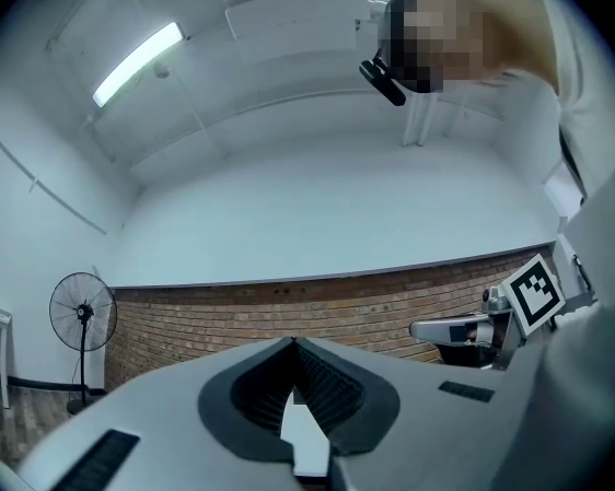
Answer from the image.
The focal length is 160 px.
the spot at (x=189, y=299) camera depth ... 1.25m
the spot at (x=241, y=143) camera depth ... 1.94m
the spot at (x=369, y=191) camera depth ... 1.36m
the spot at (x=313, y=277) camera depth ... 1.08m
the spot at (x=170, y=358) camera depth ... 0.99m
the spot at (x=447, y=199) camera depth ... 1.25m
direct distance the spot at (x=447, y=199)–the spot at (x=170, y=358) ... 2.88m
